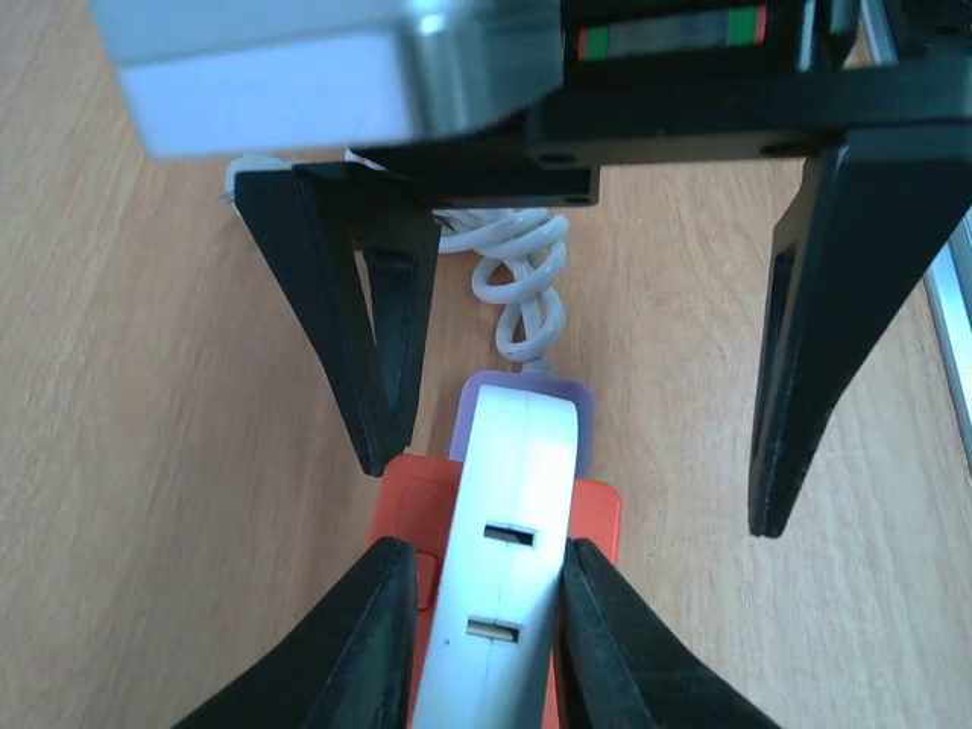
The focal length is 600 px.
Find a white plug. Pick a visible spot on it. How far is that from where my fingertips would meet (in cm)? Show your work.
Where the fingertips would meet: pixel (485, 570), depth ≈ 9.5 cm
White plug: pixel (514, 500), depth ≈ 8.5 cm
Forward = object depth − fingertip depth = 8.5 − 9.5 = -1.0 cm
Right of the fingertips ≈ 0.4 cm
Down from the fingertips ≈ -1.4 cm
Distance = √(forward² + right² + down²) = √((-1.0)² + 0.4² + (-1.4)²) = 1.8 cm
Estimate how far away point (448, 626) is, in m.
0.077
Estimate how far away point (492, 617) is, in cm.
7.8
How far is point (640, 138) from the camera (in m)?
0.098
